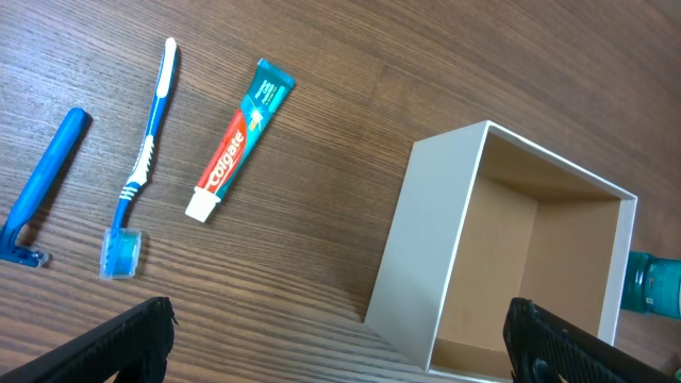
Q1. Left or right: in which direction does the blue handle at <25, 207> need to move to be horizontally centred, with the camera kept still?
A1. right

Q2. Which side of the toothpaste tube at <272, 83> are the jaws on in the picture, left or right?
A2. right

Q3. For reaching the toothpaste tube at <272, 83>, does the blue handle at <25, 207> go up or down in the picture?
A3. up

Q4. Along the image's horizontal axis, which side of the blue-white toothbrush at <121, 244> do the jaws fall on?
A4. right

